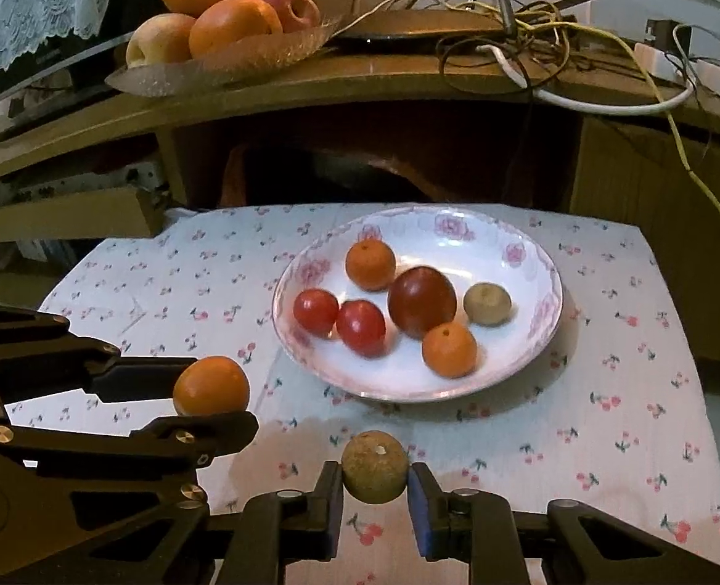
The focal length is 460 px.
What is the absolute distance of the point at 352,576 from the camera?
179mm

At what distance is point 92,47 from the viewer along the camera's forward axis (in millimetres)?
580

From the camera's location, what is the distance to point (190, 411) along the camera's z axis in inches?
6.71

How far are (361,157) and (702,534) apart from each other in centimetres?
41.7

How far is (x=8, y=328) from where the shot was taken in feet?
0.434

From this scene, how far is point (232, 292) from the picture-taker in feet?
1.182

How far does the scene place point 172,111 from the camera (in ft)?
1.267

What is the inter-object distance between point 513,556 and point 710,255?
426 mm

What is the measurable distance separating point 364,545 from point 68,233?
1.743 feet

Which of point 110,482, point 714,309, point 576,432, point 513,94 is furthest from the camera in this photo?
point 714,309

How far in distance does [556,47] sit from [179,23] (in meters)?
0.364

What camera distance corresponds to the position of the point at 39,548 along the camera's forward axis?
0.216ft

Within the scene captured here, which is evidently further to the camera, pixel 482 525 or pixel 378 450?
pixel 378 450

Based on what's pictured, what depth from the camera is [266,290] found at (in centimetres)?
35.7

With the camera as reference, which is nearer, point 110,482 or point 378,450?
point 110,482

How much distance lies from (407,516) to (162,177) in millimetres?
446

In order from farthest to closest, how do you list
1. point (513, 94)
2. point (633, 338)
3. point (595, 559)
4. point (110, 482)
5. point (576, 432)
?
point (513, 94) → point (633, 338) → point (576, 432) → point (110, 482) → point (595, 559)

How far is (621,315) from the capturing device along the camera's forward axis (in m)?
0.281

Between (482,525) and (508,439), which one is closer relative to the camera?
(482,525)

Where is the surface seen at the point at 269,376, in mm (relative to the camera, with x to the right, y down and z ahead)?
(-58, 53, 286)

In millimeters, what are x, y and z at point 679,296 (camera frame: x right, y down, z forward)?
(323, -8, 386)

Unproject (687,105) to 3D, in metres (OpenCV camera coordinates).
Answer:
(0.272, -0.173, 0.294)

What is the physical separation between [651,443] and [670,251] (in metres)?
0.245
